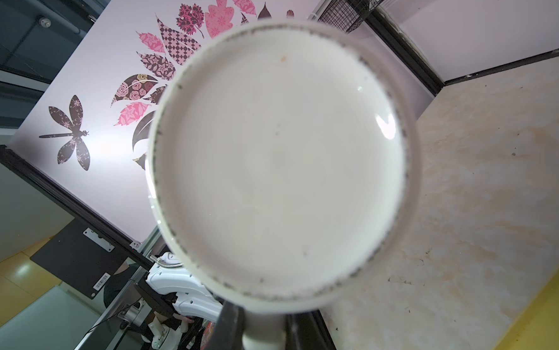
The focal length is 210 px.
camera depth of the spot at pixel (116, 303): 70.3 centimeters
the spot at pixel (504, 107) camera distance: 48.3 centimeters
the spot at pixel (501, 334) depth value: 29.4 centimeters
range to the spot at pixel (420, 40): 66.9 centimeters
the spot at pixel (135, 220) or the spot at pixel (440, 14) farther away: the spot at pixel (135, 220)
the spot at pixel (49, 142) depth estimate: 59.4 centimeters
